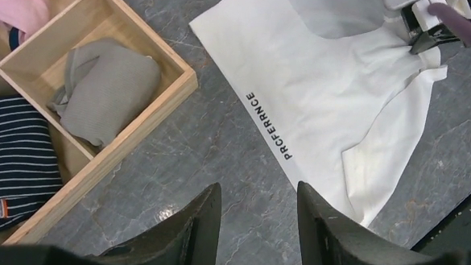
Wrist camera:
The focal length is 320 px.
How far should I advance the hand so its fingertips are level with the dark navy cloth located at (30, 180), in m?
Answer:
About 0.062 meters.
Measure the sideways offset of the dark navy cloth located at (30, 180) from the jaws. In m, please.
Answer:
Left by 0.186 meters.
